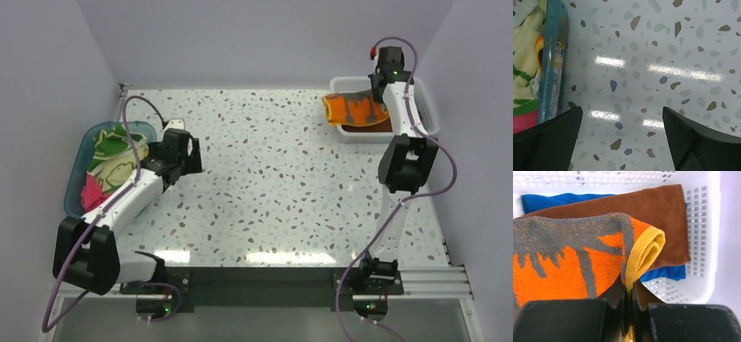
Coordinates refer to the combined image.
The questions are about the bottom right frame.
Query: How distant is pixel (608, 298) from the rust brown towel located at (656, 210)? Give it in cm.
Result: around 20.5 cm
Query: Estimate the camera's range to pixel (709, 191). Give it in cm.
Result: around 22.6 cm
Query: How much more distant than pixel (624, 286) is pixel (684, 265)? Give it in cm.
Result: around 18.6 cm
